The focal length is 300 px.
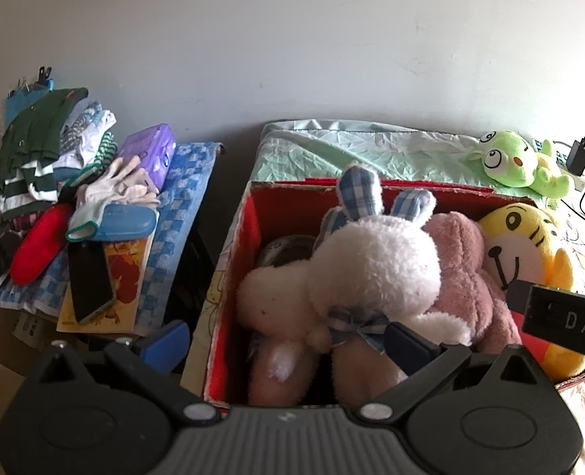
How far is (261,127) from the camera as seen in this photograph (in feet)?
2.05

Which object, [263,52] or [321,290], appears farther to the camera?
[263,52]

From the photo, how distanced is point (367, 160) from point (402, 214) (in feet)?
1.01

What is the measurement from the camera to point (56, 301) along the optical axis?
0.35 meters

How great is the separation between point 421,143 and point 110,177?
0.55m

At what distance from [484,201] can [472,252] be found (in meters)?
0.09

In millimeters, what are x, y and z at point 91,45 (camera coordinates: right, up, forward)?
(-451, 445, 461)

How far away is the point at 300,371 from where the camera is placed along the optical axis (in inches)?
6.90

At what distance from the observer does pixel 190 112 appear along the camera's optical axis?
60.7 cm

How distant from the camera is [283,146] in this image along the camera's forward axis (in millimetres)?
517

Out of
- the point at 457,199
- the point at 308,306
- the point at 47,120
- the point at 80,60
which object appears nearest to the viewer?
the point at 308,306

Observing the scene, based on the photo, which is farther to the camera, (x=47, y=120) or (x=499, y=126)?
(x=499, y=126)

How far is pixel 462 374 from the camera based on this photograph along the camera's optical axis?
3.05 inches

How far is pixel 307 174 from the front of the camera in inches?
18.23

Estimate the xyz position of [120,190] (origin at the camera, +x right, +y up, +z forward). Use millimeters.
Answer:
(-273, 78, 419)

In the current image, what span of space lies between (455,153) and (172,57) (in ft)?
1.94

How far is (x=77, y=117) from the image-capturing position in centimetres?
42.9

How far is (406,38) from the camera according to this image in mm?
435

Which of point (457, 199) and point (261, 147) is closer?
point (457, 199)

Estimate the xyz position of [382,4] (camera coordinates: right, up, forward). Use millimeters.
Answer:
(159, 413, 393)

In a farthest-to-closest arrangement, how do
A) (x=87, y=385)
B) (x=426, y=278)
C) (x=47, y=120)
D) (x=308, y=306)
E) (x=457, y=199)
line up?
1. (x=47, y=120)
2. (x=457, y=199)
3. (x=308, y=306)
4. (x=426, y=278)
5. (x=87, y=385)

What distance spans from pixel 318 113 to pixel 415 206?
45.2cm

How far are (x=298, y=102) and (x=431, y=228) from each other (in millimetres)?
459
